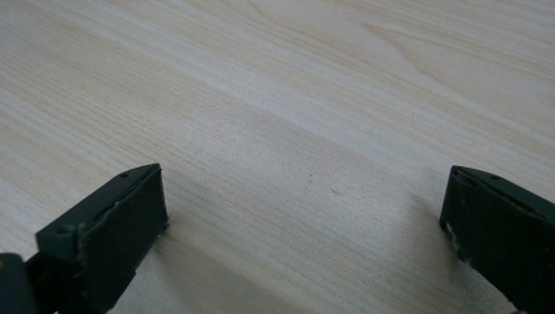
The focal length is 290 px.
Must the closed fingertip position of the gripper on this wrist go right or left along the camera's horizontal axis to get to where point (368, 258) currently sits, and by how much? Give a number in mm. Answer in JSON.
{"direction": "right", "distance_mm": 21}

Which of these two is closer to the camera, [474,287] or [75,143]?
[474,287]

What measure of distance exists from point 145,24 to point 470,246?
0.17m

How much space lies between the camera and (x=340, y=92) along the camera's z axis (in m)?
0.12

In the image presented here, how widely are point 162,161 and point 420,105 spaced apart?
0.357ft

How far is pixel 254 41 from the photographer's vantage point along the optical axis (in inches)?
5.45

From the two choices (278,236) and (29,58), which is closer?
(278,236)

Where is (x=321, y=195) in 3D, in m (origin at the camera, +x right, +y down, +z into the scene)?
(0.016, 0.014, 0.104)

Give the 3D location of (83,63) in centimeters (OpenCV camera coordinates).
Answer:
(-9.2, -4.4, 13.3)

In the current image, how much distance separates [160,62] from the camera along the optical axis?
0.437 ft

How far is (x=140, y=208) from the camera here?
7.1 centimetres

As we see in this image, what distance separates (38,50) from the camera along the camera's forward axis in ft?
0.45

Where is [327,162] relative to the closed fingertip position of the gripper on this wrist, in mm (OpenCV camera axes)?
(11, -4, -3)

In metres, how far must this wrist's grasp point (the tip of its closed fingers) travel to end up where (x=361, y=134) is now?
0.03

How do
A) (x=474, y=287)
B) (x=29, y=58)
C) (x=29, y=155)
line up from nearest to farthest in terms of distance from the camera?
(x=474, y=287), (x=29, y=155), (x=29, y=58)

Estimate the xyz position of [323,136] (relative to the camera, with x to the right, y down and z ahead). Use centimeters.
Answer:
(1.9, -0.8, 11.5)

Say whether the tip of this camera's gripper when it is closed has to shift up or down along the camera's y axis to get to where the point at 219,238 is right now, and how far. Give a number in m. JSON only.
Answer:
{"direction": "down", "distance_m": 0.022}

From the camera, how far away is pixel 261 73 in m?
0.13

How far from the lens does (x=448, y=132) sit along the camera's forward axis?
11.5 cm

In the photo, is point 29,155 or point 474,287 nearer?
point 474,287

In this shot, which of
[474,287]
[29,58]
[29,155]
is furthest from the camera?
[29,58]

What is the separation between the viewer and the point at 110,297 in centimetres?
6.1

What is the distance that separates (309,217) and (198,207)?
0.131ft

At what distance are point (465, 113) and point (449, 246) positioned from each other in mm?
58

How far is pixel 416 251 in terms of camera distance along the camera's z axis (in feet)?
0.31

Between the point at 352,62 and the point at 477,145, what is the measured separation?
0.06 metres

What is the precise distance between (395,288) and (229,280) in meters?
0.05
